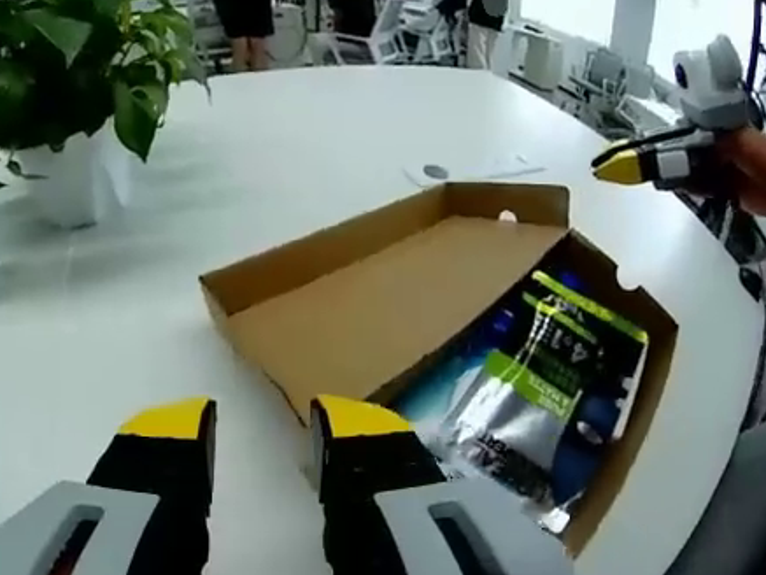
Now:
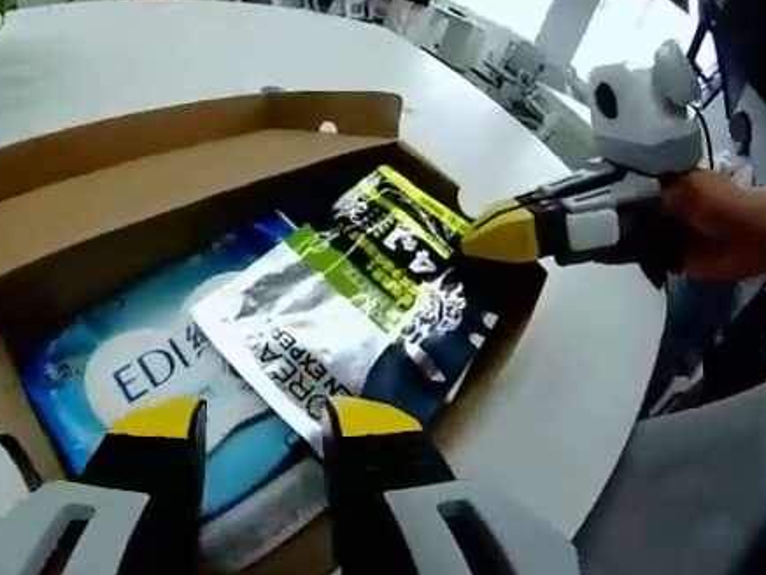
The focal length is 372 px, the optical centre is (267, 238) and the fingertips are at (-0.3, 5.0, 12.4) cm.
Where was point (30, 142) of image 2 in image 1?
[266, 257]
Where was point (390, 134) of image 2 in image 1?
[561, 221]
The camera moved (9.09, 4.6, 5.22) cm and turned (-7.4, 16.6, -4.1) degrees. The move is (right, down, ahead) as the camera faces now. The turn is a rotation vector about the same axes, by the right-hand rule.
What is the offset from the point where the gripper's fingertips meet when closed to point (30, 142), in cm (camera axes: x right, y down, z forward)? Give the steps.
Match in image 1: (266, 257)
Lens distortion: too large to triangulate
Estimated depth ≈ 23.1 cm
Right of the camera ≈ -17.8 cm
Down from the camera ≈ -7.2 cm
From the fingertips = (right, down, depth) - fingertips = (-17.8, -7.2, 23.1) - (-0.3, 5.0, 12.4) = (-17.5, -12.2, 10.7) cm
If I closed now, would that point be between the fingertips? no
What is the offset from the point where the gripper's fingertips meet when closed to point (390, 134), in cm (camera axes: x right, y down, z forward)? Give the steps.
Match in image 1: (561, 221)
Lens distortion: too large to triangulate
Estimated depth ≈ 27.2 cm
Right of the camera ≈ 9.6 cm
Down from the camera ≈ -8.2 cm
From the fingertips = (right, down, depth) - fingertips = (9.6, -8.2, 27.2) - (-0.3, 5.0, 12.4) = (9.9, -13.2, 14.8) cm
If I closed now, would that point be between the fingertips? no
